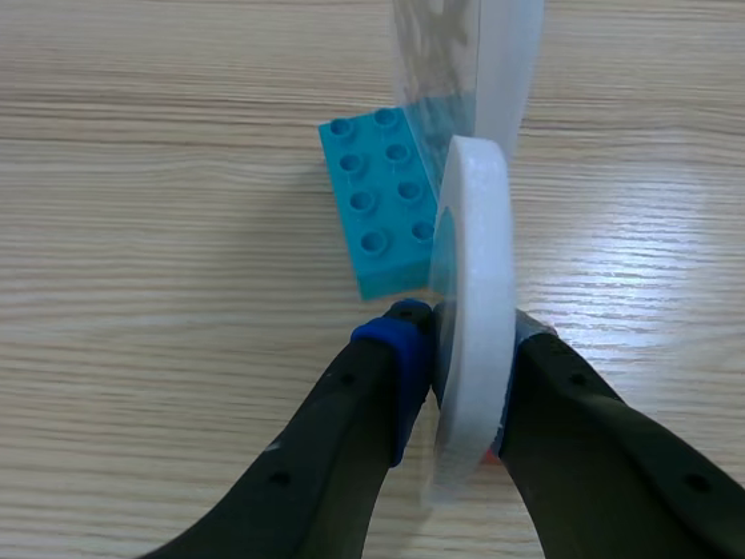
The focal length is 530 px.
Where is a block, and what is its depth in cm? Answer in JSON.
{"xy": [379, 178], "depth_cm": 17.4}
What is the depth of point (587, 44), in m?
0.237
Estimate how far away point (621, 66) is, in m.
0.232
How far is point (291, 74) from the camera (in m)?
0.231
